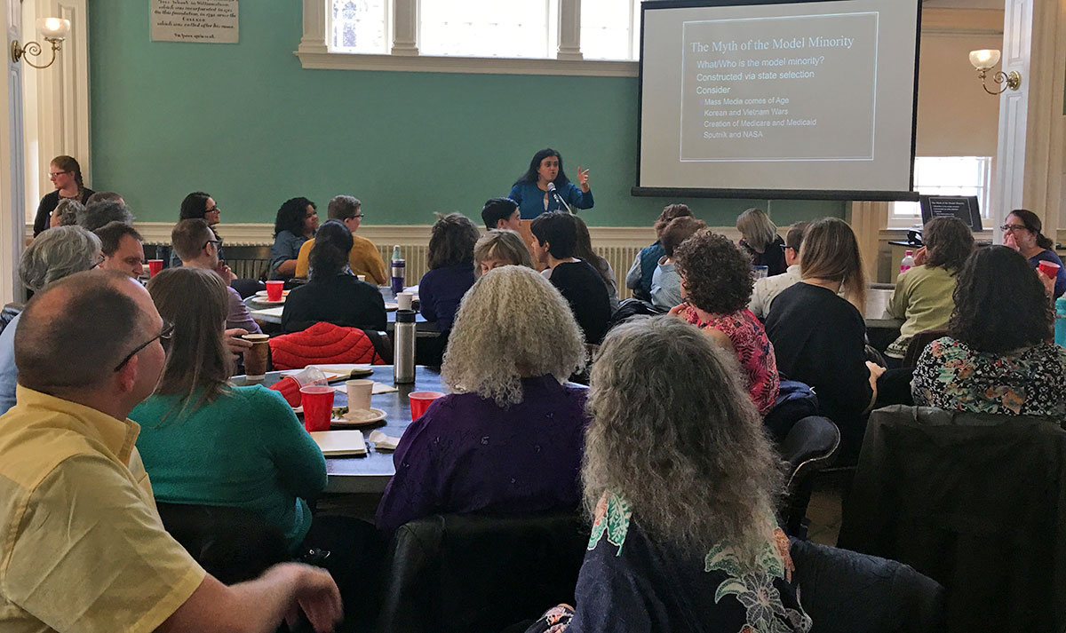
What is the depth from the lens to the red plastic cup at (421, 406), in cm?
260.4
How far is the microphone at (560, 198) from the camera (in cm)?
749.4
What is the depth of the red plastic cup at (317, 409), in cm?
253.1
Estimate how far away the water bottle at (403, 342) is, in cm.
315.6
